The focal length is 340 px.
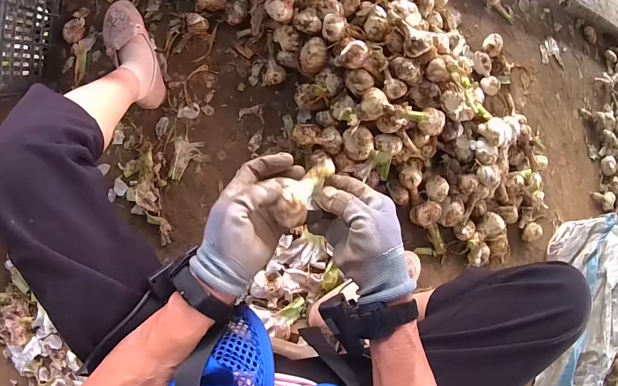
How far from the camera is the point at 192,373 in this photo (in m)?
0.262

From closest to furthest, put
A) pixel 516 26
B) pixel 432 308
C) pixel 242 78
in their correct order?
pixel 432 308
pixel 242 78
pixel 516 26

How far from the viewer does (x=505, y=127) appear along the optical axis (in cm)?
59.5

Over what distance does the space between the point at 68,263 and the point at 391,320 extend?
0.310 m

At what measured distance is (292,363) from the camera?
1.315 ft

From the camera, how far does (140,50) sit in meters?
0.531

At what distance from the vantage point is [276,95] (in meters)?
0.657

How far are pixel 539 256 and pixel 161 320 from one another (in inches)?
32.99

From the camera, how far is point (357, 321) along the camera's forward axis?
1.094 feet

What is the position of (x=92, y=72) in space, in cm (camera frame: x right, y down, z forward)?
(-45.2, -26.9, 59.1)

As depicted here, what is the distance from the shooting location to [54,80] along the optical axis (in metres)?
0.571

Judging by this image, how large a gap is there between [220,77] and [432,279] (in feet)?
1.942

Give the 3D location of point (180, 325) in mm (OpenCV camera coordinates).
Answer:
(-120, 124, 289)

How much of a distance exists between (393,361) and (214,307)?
0.188 m

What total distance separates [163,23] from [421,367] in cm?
72.7

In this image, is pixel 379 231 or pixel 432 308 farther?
pixel 432 308

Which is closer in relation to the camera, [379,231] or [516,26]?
[379,231]

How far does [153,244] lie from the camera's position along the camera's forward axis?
600 millimetres

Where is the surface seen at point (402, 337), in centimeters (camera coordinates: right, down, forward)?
(9.3, 13.8, 30.4)

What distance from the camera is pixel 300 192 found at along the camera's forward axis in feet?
1.123

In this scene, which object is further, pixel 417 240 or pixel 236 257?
pixel 417 240

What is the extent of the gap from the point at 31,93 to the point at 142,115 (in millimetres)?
353

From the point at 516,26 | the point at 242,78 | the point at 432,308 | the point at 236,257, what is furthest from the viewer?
the point at 516,26
